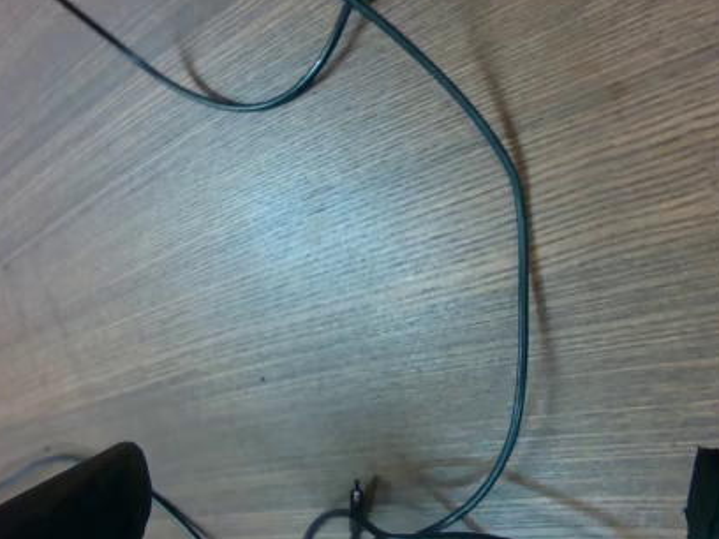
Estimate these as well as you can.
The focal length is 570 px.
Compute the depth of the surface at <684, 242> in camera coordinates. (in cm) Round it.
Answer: roughly 17 centimetres
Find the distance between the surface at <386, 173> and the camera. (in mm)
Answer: roughly 230 millimetres
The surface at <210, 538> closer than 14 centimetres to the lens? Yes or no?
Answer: no
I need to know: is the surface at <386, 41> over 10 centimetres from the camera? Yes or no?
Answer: yes
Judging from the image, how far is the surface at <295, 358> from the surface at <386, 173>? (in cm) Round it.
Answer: roughly 10 centimetres
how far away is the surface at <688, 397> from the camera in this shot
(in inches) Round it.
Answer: roughly 7 inches
